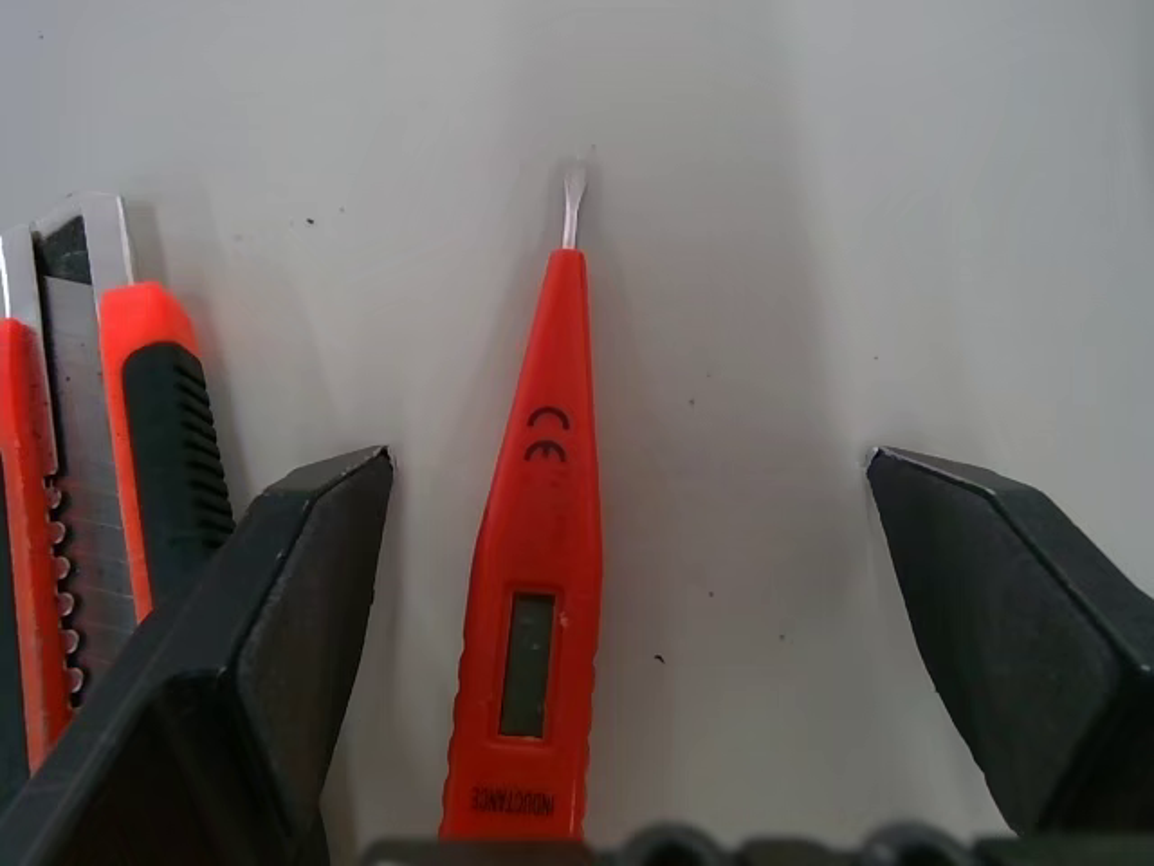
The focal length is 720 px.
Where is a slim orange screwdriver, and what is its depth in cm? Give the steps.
Position in the image: (523, 711)
Endpoints: (488, 497), (599, 508)
Span in the image = sqrt((599 - 488)^2 + (508 - 497)^2) = 112 px
True span: about 1.4 cm
Distance = focal length * true span / span in the image = 720 * 1.4 / 112 = 9.0 cm
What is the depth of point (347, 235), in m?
0.108
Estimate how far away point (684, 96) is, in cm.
11.2
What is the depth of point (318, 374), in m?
0.104
